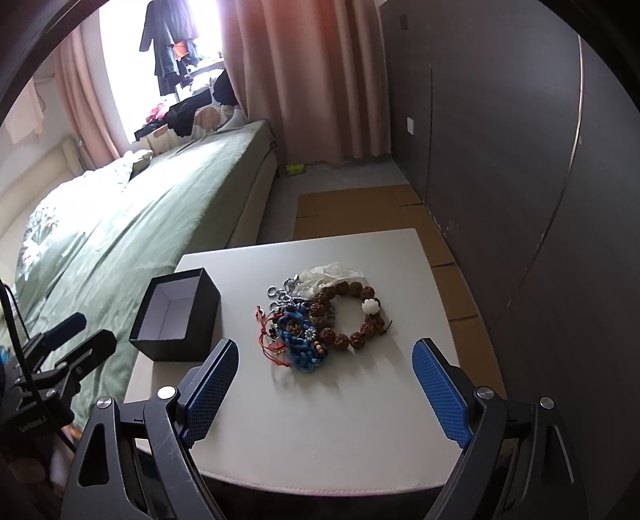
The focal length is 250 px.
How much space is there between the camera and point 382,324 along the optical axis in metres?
0.271

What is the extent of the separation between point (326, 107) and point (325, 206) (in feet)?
2.169

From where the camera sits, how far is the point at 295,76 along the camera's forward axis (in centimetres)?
112.7

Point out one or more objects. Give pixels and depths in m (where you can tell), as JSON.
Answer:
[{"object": "brown bead bracelet", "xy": [352, 316]}, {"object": "box", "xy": [176, 316], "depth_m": 0.330}]

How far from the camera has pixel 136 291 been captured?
1.268ft

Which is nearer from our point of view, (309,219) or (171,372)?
(171,372)

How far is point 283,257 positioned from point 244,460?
11.50 inches

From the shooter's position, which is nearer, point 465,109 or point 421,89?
point 465,109

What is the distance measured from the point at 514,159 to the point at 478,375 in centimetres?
59.6

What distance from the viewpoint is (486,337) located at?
645 mm

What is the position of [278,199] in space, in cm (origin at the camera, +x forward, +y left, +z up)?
(140.8, 26.4, 45.4)

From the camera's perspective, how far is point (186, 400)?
64mm

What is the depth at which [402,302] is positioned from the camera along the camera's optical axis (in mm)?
293

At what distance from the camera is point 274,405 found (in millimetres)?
232

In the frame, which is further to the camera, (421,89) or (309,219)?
(309,219)

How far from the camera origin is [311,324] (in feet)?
0.894

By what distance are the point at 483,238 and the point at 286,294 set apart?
664 millimetres

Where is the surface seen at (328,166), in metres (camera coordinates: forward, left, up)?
(1.622, -0.040, 0.765)
